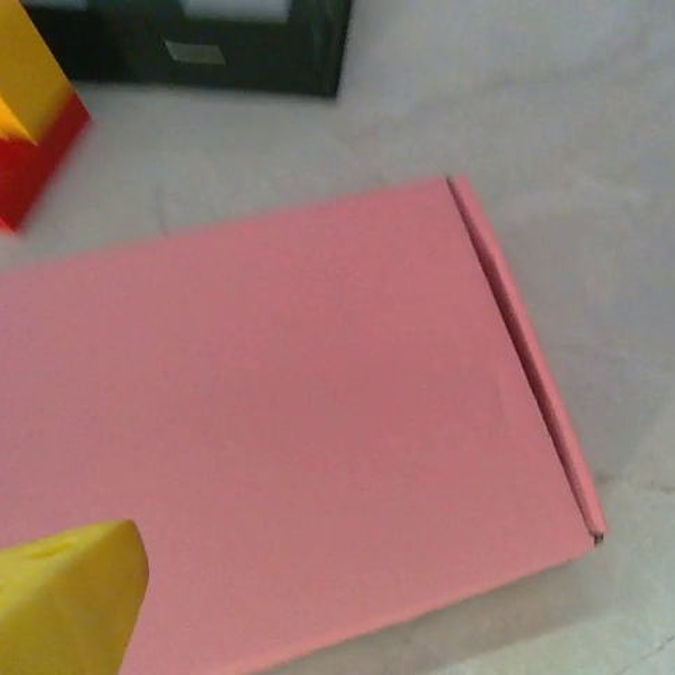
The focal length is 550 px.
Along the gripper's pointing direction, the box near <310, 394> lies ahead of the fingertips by 69 mm.
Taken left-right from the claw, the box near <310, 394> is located 30 mm to the left.
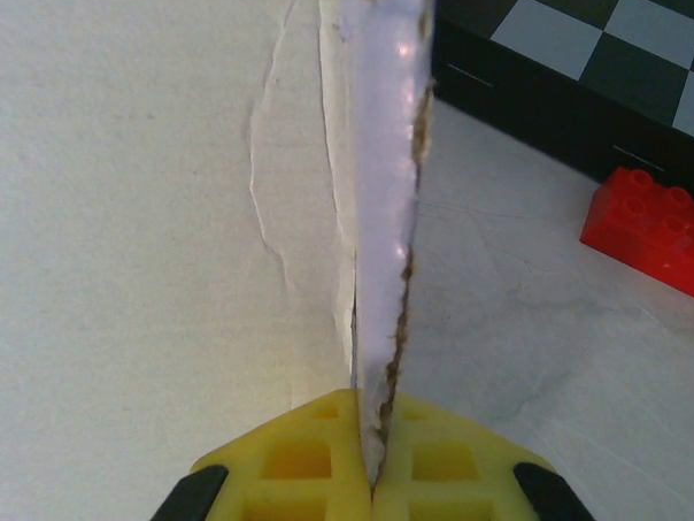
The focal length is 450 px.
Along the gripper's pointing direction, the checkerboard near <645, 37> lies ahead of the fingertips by 154 mm.
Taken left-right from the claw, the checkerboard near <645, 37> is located 125 mm to the right.
